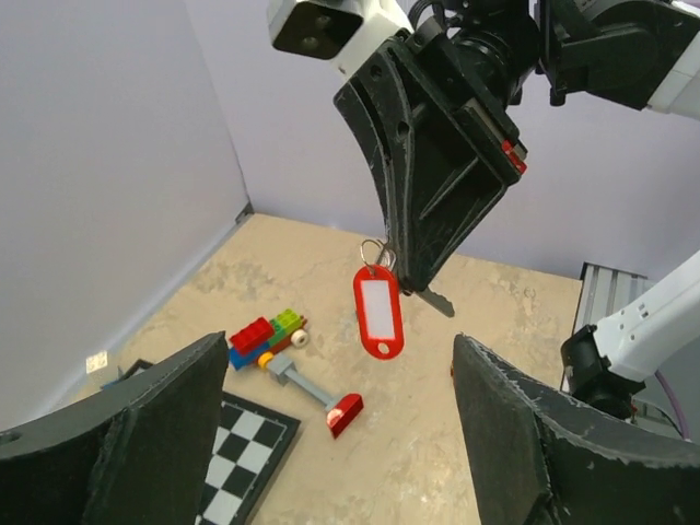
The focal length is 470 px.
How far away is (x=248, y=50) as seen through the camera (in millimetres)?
867

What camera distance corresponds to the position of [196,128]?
941mm

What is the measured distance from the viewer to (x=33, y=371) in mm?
745

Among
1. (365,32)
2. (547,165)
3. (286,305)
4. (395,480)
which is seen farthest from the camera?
(286,305)

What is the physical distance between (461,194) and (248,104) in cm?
79.5

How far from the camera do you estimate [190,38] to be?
34.74 inches

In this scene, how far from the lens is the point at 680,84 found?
290 millimetres

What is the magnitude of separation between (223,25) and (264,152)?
25.3 centimetres

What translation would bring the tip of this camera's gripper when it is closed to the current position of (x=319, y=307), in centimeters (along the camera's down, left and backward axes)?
(5.5, 5.0, -69.2)

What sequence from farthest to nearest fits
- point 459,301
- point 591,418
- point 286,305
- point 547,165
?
1. point 286,305
2. point 459,301
3. point 547,165
4. point 591,418

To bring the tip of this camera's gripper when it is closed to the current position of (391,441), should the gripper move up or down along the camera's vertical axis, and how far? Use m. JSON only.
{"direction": "down", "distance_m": 0.217}

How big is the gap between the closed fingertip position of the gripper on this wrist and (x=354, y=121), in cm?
15.6

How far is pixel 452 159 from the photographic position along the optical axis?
9.89 inches

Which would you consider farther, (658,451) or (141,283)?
(141,283)

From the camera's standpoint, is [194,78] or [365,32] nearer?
[365,32]

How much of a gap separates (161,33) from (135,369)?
0.577 m

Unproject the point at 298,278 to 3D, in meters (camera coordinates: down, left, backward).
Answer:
(0.031, 0.099, -0.910)

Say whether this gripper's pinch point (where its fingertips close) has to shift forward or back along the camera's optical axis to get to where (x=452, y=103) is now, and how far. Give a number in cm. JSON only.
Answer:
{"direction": "forward", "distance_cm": 9.8}

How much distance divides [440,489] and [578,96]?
566 mm

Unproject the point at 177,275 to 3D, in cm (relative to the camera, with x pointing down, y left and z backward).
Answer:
(2.6, 34.8, -96.1)

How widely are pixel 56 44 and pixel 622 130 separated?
0.820 meters

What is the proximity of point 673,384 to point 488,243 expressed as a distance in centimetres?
37.9

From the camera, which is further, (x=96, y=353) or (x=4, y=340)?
(x=96, y=353)

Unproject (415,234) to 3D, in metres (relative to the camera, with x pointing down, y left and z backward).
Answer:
(-0.014, -0.032, -0.231)

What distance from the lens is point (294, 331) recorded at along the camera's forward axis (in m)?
0.771

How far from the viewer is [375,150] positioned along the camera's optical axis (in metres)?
0.256

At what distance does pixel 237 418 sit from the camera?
2.210ft
